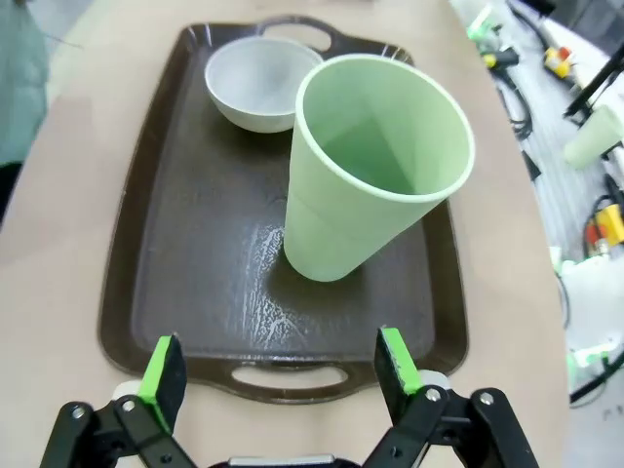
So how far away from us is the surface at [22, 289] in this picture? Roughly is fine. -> About 25 centimetres.
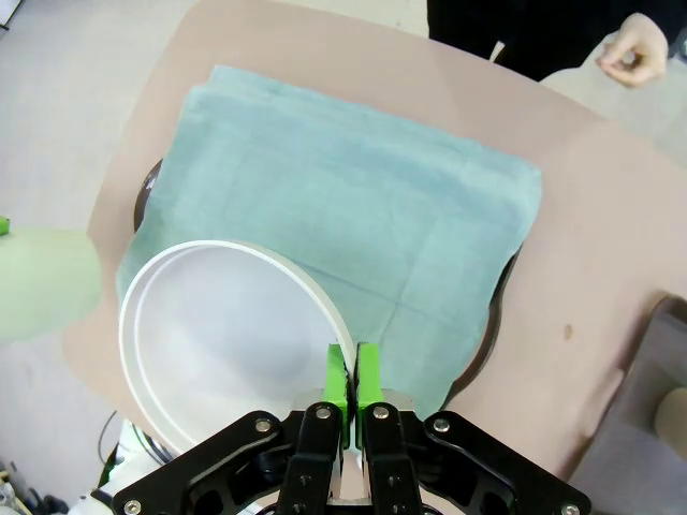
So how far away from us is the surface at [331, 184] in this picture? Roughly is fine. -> About 40 centimetres.
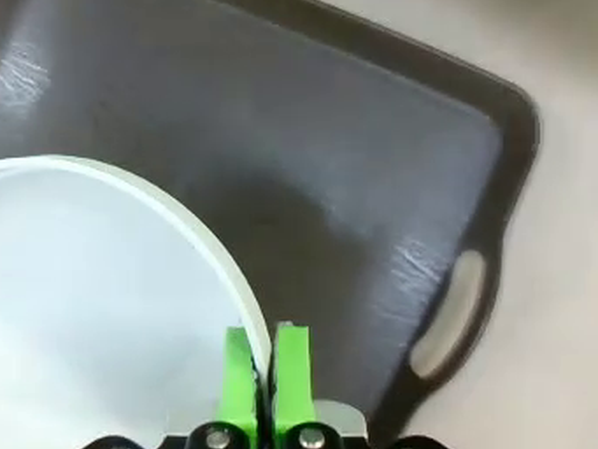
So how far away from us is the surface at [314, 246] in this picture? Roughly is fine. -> About 40 centimetres.
